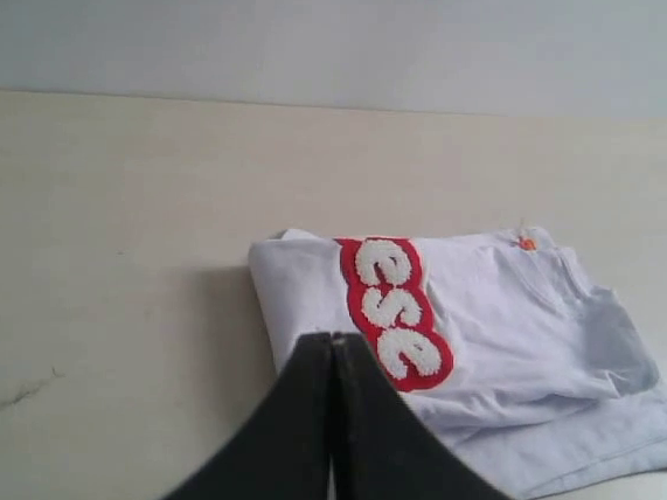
estimated depth of pixel (429, 13) - 62.6 centimeters
which nearer the shirt seen at (506, 330) or pixel (388, 433) - pixel (388, 433)
farther of pixel (206, 389) and pixel (501, 5) - pixel (501, 5)
the shirt seen at (506, 330) distance from pixel (588, 377) - 6.7 centimeters
pixel (83, 388) camera depth - 36.4 centimeters
